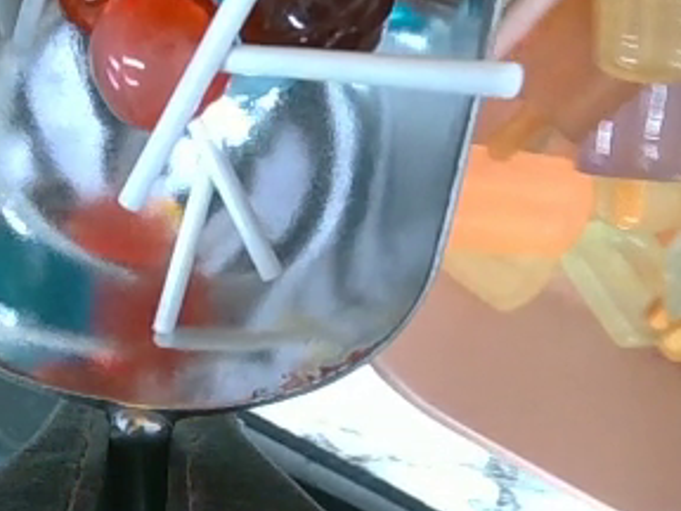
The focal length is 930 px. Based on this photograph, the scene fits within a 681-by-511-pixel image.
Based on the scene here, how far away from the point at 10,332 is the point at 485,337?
0.08 metres

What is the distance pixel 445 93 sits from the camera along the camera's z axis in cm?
7.7

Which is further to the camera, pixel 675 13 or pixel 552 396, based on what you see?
pixel 552 396

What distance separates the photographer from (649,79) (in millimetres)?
122

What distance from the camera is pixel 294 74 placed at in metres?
0.08

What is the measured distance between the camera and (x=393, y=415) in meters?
0.22

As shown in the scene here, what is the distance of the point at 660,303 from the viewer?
0.15 meters

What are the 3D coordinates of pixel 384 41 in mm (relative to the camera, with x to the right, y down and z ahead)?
(3, -18, 79)

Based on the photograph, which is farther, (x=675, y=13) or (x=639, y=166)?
(x=639, y=166)

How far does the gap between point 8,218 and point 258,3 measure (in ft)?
0.11

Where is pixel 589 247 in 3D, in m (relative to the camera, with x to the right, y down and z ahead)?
(0.038, -0.001, 0.153)

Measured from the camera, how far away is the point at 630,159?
0.14 m

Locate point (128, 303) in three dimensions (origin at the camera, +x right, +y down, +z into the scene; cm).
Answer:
(-2.1, 0.5, 9.2)

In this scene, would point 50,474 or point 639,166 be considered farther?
point 639,166

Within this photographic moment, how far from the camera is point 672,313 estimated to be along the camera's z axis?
0.495 feet

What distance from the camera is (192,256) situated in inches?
3.54

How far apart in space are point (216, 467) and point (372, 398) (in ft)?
0.40

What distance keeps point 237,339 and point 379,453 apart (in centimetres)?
14.9

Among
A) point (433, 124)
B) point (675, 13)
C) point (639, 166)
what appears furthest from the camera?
point (639, 166)

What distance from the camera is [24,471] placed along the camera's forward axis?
9.5 cm

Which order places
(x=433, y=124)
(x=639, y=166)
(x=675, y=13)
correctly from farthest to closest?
(x=639, y=166) > (x=675, y=13) > (x=433, y=124)

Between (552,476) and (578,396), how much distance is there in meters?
0.02
